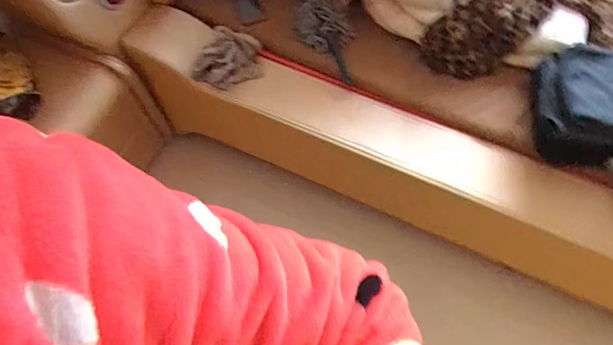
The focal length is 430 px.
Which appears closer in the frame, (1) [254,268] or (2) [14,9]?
(1) [254,268]

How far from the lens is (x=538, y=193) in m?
1.225

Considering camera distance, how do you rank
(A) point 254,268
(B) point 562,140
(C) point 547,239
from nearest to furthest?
(A) point 254,268 < (B) point 562,140 < (C) point 547,239

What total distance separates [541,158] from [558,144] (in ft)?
0.305

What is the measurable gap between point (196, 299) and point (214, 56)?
1.129 m

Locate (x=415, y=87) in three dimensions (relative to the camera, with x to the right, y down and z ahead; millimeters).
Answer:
(325, -254, 1285)

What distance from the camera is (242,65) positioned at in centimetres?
134.0

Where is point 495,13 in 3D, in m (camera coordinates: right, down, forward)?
(0.533, -0.449, 1.212)

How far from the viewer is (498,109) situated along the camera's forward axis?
1.229m

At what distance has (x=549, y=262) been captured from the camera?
4.640 feet

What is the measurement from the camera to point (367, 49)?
4.419ft

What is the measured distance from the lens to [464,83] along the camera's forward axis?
1264mm

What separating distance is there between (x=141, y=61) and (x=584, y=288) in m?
1.590

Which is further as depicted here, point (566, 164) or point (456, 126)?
point (456, 126)

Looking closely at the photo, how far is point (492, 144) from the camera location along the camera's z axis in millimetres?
1270

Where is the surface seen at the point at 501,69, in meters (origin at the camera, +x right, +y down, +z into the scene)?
(0.568, -0.300, 1.251)

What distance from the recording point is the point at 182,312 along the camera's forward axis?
0.622 ft

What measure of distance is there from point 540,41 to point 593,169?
14.61 inches

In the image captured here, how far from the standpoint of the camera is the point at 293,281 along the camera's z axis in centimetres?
25.2

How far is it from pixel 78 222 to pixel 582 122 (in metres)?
1.142

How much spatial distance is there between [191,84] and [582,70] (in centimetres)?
107.0

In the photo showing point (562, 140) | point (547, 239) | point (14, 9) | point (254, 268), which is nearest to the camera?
point (254, 268)
